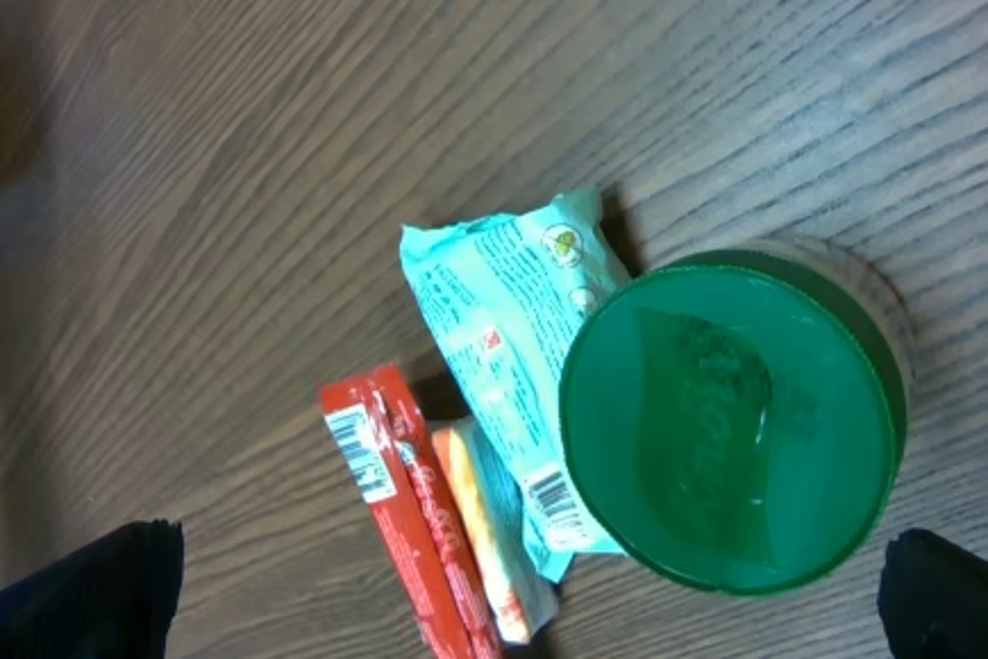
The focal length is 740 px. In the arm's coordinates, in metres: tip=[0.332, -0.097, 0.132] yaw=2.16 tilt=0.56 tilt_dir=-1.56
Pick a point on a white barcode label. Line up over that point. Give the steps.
White barcode label: pixel (350, 426)
Where the gripper would land: (668, 439)
Offset right in the picture ≈ -0.125 m
Offset up in the picture ≈ -0.030 m
Picture right, in the arm's axes = (cos(yaw), sin(yaw)) = (cos(2.16), sin(2.16)) = (-0.556, 0.831)
Picture up, in the arm's axes = (-sin(yaw), cos(yaw)) = (-0.831, -0.556)
Move = offset right · picture right + offset up · picture up = -0.125 · (-0.556, 0.831) + (-0.030) · (-0.831, -0.556) = (0.094, -0.087) m
Goal = tip + move = (0.332, -0.097) + (0.094, -0.087) = (0.426, -0.184) m
Distance to move = √(0.094² + (-0.087)²) = 0.128 m
Lined up to begin with (within 0.02 m)? 0.128 ≥ 0.02, so no
